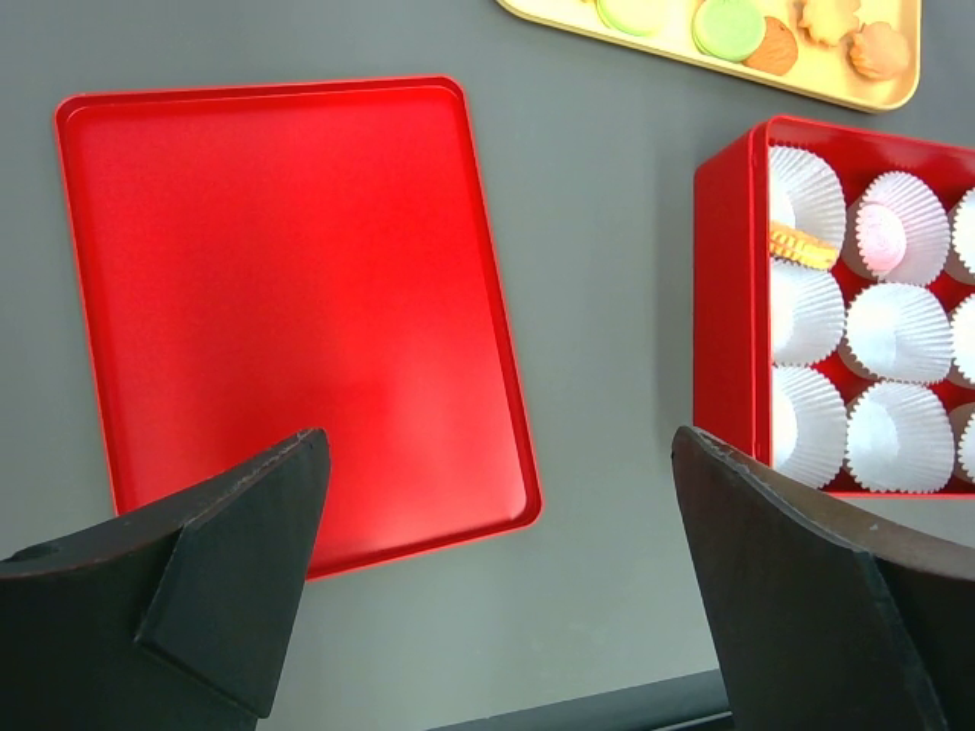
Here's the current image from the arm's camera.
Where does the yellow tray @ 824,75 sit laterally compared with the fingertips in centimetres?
right by 21.6 centimetres
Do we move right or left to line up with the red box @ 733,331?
right
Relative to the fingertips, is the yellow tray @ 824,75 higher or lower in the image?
higher
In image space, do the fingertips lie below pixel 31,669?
no
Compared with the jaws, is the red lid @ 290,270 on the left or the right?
left
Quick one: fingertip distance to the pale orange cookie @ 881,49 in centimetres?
41.7 centimetres
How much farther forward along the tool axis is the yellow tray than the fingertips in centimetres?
32.3 centimetres
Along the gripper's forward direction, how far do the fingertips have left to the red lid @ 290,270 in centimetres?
15.0 centimetres
